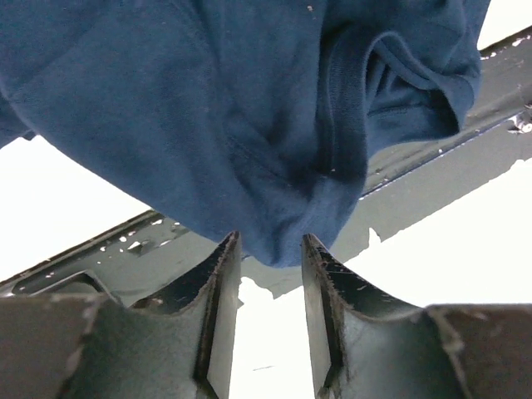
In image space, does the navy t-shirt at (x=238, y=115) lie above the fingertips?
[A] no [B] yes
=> B
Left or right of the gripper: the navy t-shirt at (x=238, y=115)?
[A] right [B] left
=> B
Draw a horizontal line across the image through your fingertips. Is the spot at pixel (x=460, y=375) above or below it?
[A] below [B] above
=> A
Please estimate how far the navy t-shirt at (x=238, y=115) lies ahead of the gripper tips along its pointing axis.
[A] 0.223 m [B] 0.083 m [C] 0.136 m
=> B
